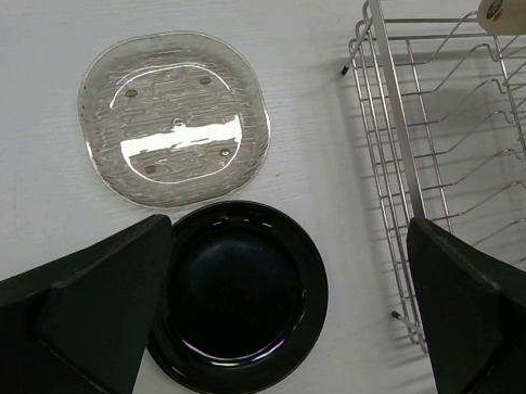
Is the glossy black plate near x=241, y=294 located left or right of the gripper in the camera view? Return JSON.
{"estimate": "left"}
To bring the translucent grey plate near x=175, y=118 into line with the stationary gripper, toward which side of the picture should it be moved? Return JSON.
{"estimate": "right"}
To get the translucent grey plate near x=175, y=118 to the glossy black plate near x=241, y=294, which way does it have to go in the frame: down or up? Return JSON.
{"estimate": "down"}
